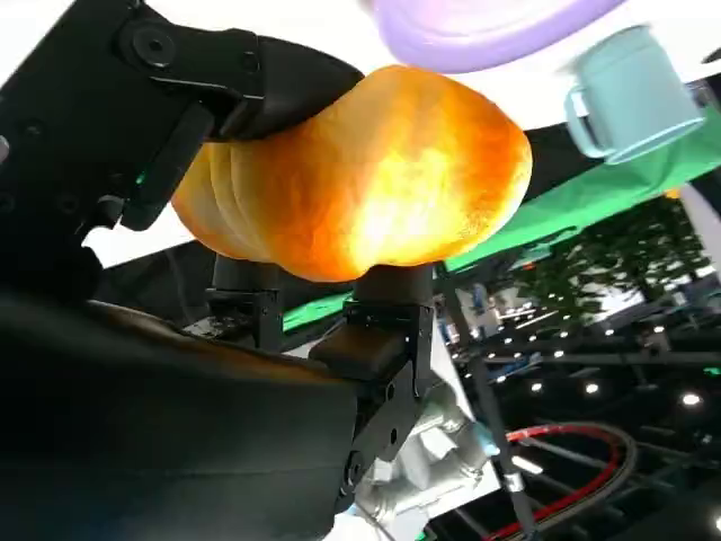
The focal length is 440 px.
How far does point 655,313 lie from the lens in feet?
13.694

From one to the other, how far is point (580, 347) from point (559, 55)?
15.947 ft

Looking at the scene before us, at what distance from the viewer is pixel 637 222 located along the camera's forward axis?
12.451ft

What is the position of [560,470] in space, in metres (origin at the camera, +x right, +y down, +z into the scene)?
(1.933, 1.905, 4.246)

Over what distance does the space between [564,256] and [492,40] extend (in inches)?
162.11

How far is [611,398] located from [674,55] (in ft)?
15.579

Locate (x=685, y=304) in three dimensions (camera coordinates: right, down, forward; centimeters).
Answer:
(296.8, 27.7, 399.8)

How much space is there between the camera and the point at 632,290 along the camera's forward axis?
12.938 feet

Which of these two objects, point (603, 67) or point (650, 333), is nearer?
point (603, 67)

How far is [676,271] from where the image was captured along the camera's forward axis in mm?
3823

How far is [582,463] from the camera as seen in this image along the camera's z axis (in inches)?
162.16

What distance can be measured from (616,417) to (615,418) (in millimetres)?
17

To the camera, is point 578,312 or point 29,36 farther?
point 578,312

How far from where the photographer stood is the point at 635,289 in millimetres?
3937

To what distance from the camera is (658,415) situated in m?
4.132

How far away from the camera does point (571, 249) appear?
3.954 m

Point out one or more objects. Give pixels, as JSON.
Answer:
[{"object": "held bread", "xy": [362, 182]}]

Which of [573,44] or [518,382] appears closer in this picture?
[573,44]
